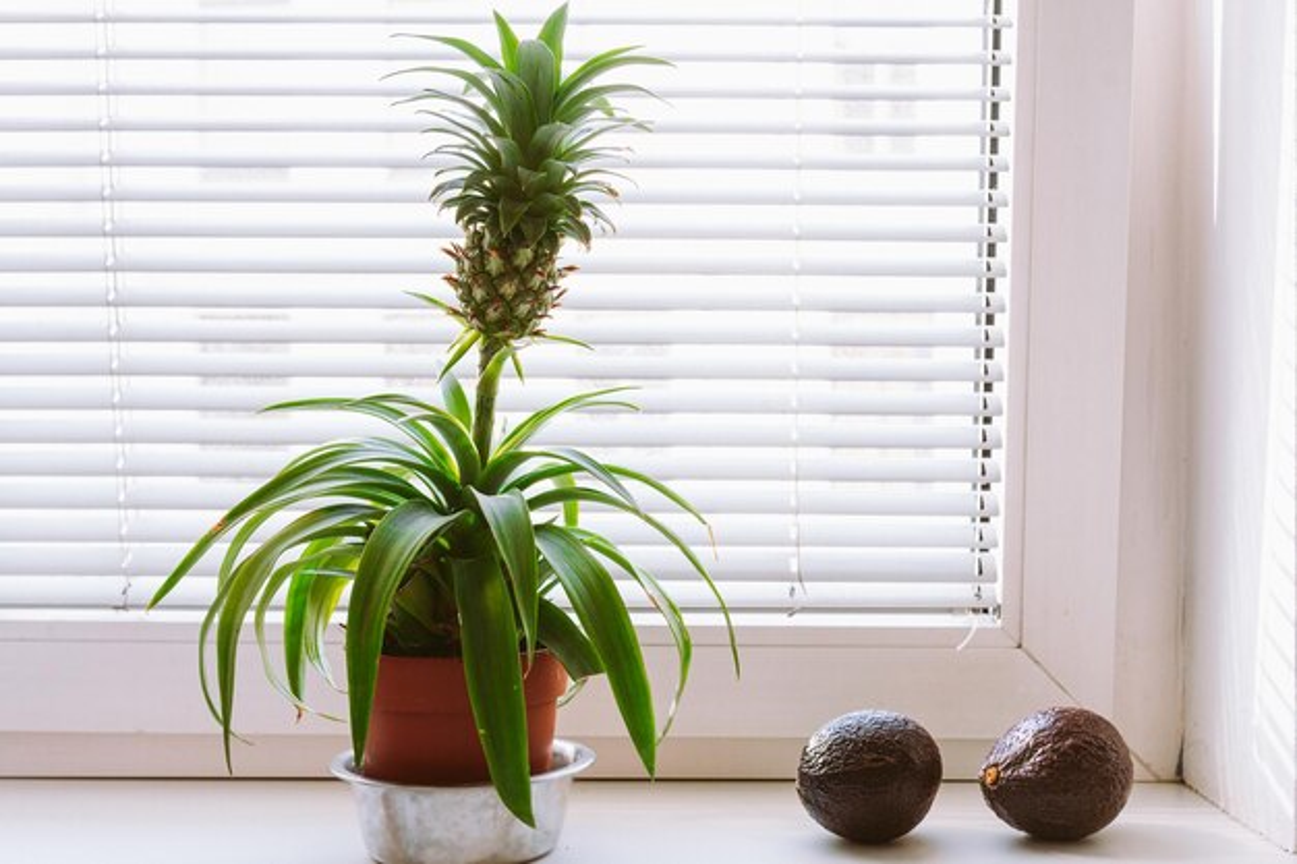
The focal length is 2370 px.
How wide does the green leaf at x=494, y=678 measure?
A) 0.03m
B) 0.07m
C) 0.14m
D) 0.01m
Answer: A
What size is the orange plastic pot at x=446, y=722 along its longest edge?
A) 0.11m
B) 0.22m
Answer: A
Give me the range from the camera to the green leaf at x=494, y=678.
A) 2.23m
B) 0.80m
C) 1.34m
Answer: C
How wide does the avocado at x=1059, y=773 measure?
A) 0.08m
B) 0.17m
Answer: A
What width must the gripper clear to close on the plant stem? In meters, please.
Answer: 0.01m
